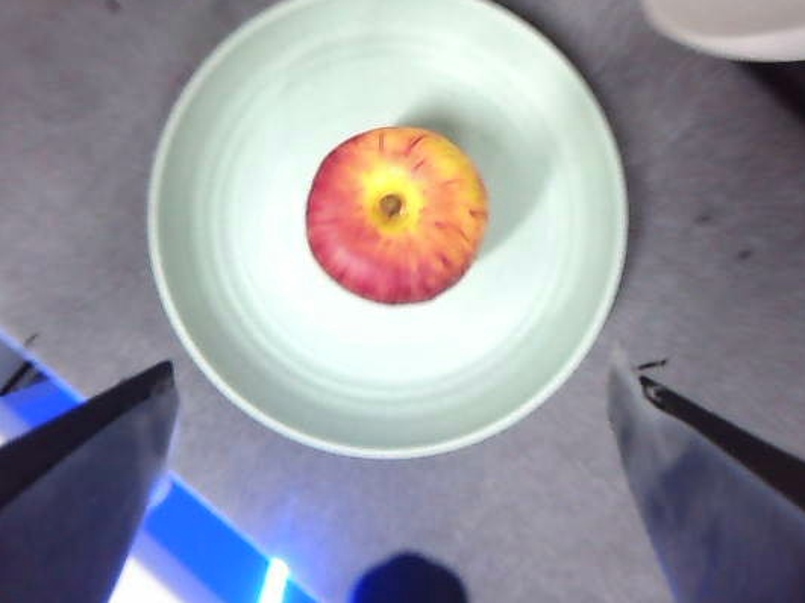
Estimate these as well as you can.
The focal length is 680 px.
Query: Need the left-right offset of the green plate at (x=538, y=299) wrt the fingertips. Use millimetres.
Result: Approximately 63 mm right.
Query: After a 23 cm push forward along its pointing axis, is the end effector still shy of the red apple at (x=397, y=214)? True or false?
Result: false
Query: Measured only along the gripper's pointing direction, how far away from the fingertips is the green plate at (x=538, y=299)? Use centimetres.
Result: 16.1 cm ahead.
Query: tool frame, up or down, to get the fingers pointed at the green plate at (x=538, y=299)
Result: Shift down.
